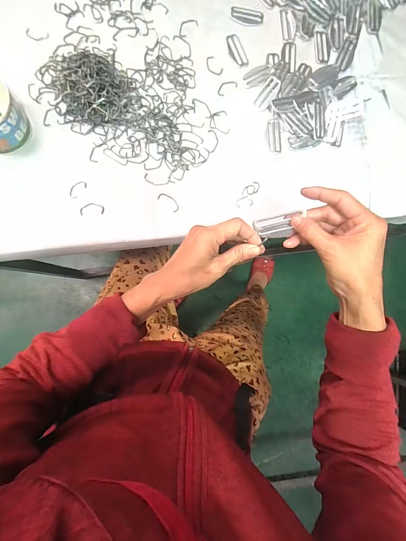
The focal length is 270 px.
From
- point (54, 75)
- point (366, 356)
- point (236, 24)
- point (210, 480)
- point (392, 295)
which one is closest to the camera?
point (210, 480)

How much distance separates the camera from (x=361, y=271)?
26.7cm

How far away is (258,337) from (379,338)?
37.3 centimetres

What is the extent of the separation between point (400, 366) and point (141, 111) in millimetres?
1470

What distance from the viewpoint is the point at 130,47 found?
0.452 metres

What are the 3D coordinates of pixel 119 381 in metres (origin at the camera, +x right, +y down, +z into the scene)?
(-0.114, 0.150, 0.371)

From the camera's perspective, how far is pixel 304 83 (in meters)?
0.472

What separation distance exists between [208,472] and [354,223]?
265mm

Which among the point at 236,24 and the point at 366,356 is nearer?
the point at 366,356

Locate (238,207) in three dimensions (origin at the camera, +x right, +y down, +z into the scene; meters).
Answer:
(0.059, -0.104, 0.453)

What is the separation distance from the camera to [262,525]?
194 mm

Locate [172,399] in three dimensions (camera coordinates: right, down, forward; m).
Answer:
(-0.032, 0.135, 0.287)

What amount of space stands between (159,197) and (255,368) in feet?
1.156

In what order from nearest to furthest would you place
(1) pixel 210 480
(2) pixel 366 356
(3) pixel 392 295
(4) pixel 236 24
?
1. (1) pixel 210 480
2. (2) pixel 366 356
3. (4) pixel 236 24
4. (3) pixel 392 295

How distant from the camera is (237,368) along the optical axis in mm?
486

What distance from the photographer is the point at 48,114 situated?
1.409ft

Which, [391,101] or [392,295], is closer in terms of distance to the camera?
[391,101]

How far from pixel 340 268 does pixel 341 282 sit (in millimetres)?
15

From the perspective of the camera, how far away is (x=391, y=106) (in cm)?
49.2

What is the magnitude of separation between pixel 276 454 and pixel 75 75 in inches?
56.18

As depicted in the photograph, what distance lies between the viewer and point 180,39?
1.512 feet

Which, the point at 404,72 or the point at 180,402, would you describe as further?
the point at 404,72

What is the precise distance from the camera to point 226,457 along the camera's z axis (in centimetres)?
23.5
